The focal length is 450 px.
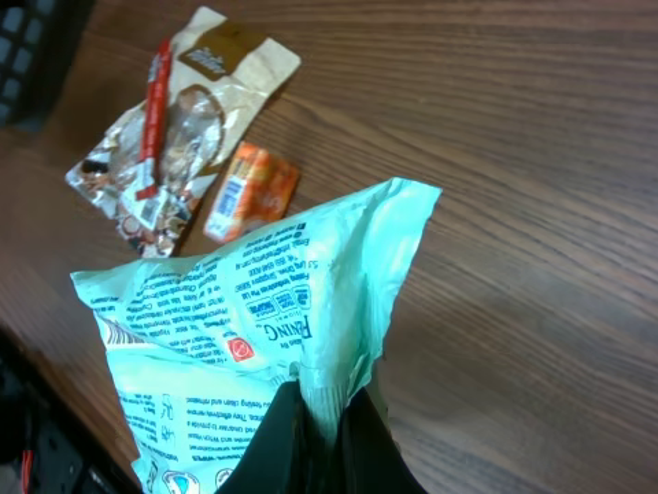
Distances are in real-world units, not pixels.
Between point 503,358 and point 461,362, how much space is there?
26mm

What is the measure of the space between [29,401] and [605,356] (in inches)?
19.68

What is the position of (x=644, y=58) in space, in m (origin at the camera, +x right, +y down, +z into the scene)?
(0.187, -0.111, 0.259)

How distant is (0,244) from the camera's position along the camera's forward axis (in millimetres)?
560

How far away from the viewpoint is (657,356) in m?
0.234

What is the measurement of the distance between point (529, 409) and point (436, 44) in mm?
253

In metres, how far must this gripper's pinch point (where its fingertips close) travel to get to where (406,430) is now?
0.218

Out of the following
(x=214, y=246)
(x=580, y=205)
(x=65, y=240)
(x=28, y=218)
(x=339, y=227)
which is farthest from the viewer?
(x=28, y=218)

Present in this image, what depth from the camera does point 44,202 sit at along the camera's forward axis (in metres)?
0.526

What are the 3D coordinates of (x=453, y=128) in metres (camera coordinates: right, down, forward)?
(0.086, -0.082, 0.306)

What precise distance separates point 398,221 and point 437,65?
0.867 ft

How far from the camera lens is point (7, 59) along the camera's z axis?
485mm

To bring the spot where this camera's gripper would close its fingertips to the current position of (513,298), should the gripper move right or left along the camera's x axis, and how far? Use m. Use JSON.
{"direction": "right", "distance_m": 0.113}

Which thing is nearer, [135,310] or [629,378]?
[135,310]

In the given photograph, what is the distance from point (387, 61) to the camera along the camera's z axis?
338 mm

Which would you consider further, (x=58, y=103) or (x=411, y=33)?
(x=58, y=103)

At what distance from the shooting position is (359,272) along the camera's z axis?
9.5 centimetres

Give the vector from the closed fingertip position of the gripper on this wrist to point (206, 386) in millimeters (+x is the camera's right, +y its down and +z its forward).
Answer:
(-31, 1, 17)

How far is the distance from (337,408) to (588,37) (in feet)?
0.979

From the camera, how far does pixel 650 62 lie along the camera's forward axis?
0.843 feet

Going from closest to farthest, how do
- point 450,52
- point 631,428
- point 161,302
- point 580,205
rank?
point 161,302 < point 631,428 < point 580,205 < point 450,52

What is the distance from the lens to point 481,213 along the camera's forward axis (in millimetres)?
289

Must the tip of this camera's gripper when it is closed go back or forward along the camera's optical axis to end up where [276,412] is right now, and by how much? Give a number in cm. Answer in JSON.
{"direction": "back", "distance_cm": 1.7}

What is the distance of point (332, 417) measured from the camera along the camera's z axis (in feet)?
0.265

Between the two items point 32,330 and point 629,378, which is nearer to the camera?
point 629,378

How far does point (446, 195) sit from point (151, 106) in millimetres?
283

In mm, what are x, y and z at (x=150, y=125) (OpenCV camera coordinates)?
(-161, -110, 400)
